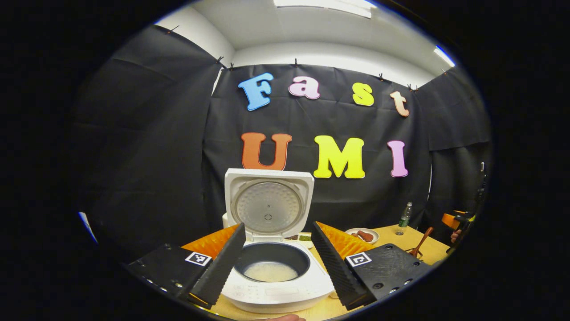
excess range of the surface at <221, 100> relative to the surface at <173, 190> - 28.4cm
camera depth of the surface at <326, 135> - 88.1cm
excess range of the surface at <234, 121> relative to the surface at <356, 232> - 25.9cm
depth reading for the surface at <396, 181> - 78.0cm
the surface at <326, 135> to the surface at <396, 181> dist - 64.0cm
